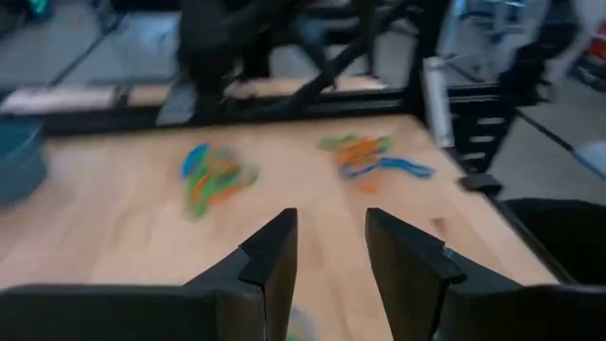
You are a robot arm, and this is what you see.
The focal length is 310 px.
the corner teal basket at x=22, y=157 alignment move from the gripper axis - 13.9 inches to the left, 2.0 inches down
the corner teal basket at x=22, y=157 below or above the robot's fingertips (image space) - above
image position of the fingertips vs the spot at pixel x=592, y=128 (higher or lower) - lower
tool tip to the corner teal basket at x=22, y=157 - 17.2 inches
